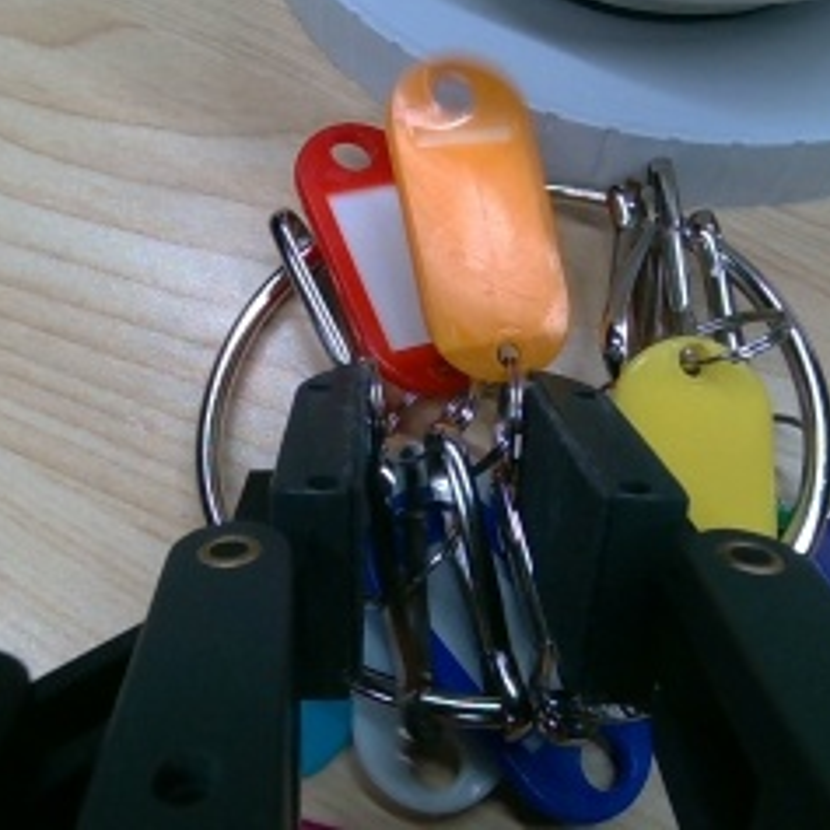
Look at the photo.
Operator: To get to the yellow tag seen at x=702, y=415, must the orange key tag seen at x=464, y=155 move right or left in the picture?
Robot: Right
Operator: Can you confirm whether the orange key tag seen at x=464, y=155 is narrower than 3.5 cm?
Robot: Yes
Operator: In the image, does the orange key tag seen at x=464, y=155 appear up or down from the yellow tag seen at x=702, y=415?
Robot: Up
